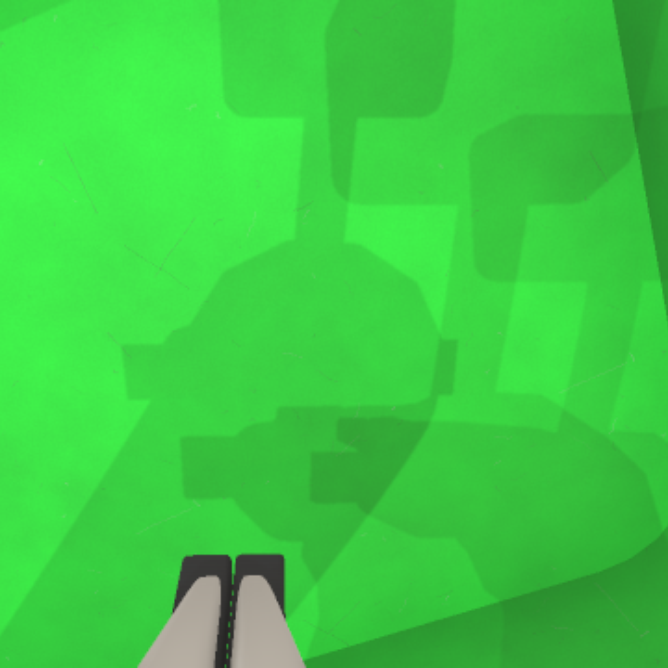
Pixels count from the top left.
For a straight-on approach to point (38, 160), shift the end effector 0.062 m to the left and 0.070 m up.
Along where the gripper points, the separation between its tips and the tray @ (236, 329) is 0.089 m.
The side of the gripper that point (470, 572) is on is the right.
